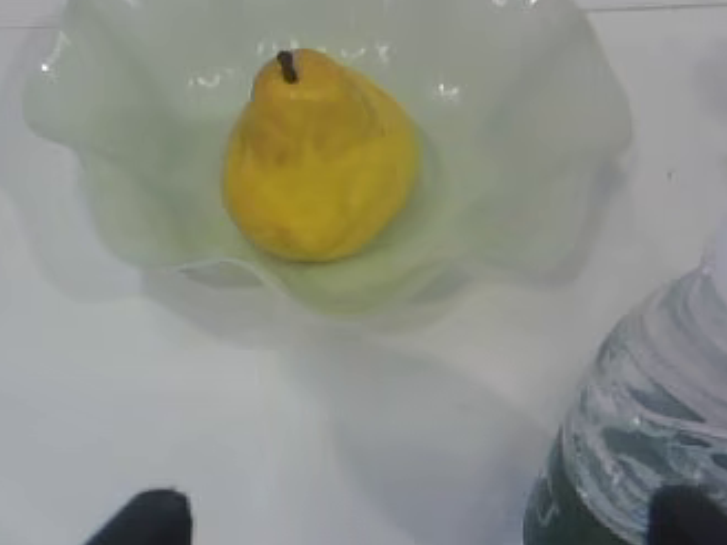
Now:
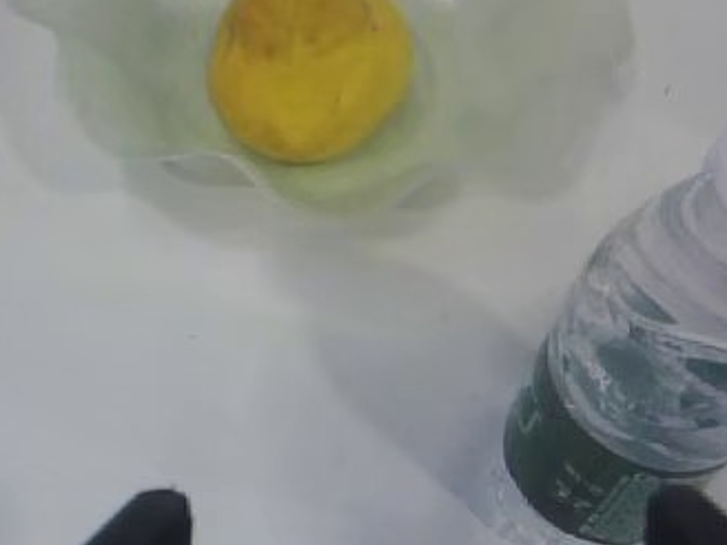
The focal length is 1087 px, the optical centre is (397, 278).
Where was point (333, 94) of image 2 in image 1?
[343, 196]
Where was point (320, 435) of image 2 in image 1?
[342, 533]
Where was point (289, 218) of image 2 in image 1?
[304, 316]
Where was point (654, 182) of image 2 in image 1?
[662, 266]
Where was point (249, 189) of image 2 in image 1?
[264, 290]
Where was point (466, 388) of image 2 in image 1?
[485, 480]
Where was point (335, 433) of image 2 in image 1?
[357, 530]
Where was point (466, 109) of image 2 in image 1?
[473, 202]
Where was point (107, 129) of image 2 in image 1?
[125, 241]
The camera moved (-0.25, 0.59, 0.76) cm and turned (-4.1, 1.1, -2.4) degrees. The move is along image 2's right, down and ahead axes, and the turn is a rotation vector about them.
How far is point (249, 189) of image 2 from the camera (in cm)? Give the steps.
Match in image 1: (264, 290)
Lens distortion: small
With the camera's turn undone = (264, 290) rotated by (4.1, -1.1, 2.4) degrees = (244, 206)
Parallax in y = 206 - 189 = 17 px
Pixels from centre = 206 - 278 = -72 px
Depth = (focal length * move down - pixels from centre * move ahead) / parallax = (1087 * 0.59 - (-72) * 0.76) / 17 = (641.33 - (-54.72)) / 17 = 696.05 / 17 = 40.9 cm
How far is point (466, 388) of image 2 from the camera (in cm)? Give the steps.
Match in image 1: (485, 480)
Lens distortion: small
With the camera's turn undone = (485, 480) rotated by (4.1, -1.1, 2.4) degrees = (456, 403)
Parallax in y = 403 - 388 = 15 px
Pixels from centre = 403 - 278 = 125 px
Depth = (focal length * move down - pixels from centre * move ahead) / parallax = (1087 * 0.59 - 125 * 0.76) / 15 = (641.33 - 95) / 15 = 546.33 / 15 = 36.4 cm
